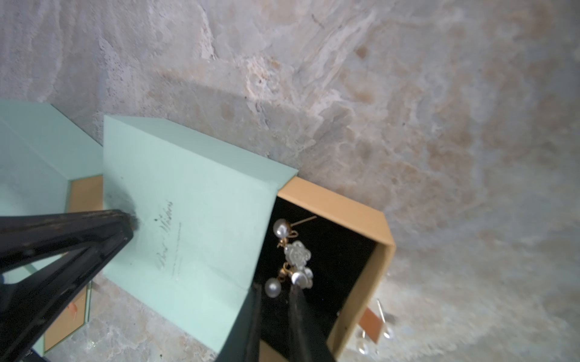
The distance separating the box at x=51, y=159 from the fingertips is 15.2 cm.
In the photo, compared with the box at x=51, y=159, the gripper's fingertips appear lower.
